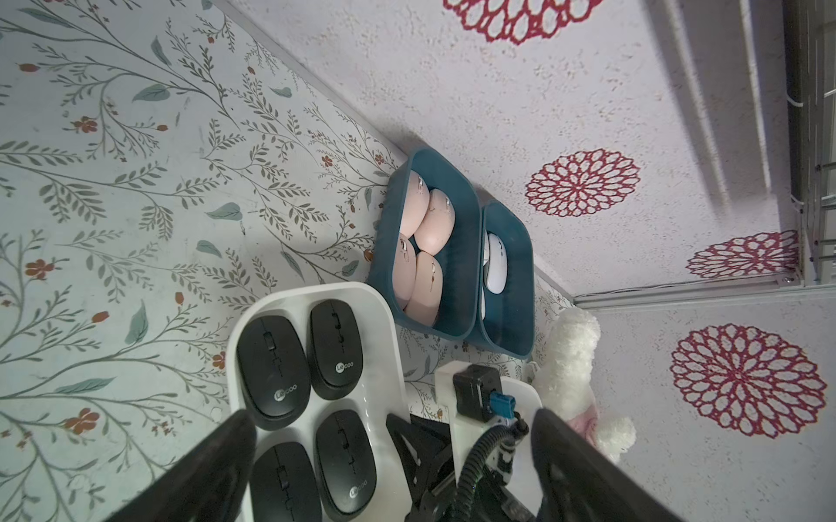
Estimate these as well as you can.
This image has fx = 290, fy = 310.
the black mouse seen at 344,448 vertical offset from gripper line, gripper frame (centimetres; use signs: + is down) = 20
required lateral move for the black mouse seen at 344,448 = left
fingertips to the white tray seen at 375,399 along approach axis (centimetres) = 17
the lilac oval wireless mouse seen at 433,232 offset from gripper (L/R) (centimetres; positive means right) = 6
the black mouse seen at 344,448 depth along approach from the gripper tips (centimetres) = 12
forward TCP travel left to the lilac oval wireless mouse seen at 433,232 (centimetres) = 36
